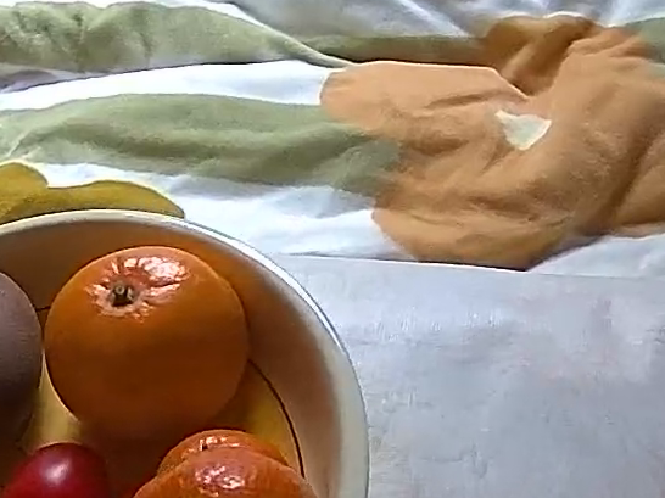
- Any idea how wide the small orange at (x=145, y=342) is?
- around 5.9cm
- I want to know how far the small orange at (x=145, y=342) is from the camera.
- around 24.8cm
